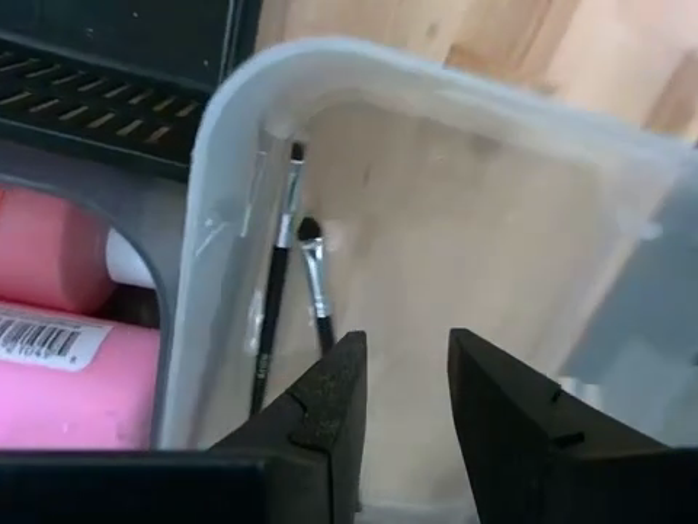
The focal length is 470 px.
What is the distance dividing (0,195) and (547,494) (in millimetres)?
130

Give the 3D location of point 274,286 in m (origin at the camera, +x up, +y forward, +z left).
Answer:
(-0.009, 0.179, 0.028)

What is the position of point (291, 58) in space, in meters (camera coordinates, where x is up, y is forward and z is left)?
(0.034, 0.080, 0.010)

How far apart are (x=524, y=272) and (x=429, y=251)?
0.038 metres

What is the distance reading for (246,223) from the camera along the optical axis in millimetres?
169

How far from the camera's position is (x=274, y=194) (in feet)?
0.544

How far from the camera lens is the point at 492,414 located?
7.7cm

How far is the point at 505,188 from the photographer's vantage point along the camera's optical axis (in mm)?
166

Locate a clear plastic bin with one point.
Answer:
[521,219]

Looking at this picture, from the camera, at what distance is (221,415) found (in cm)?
20.5

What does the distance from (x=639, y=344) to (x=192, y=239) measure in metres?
0.188

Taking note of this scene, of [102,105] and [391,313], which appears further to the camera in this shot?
[391,313]

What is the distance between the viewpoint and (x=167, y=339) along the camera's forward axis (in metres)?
0.098

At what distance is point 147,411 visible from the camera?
0.115 metres

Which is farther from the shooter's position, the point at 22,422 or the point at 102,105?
the point at 102,105

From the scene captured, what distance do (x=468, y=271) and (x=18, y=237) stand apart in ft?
0.463

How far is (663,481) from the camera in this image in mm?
39

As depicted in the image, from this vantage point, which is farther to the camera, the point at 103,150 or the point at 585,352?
the point at 585,352
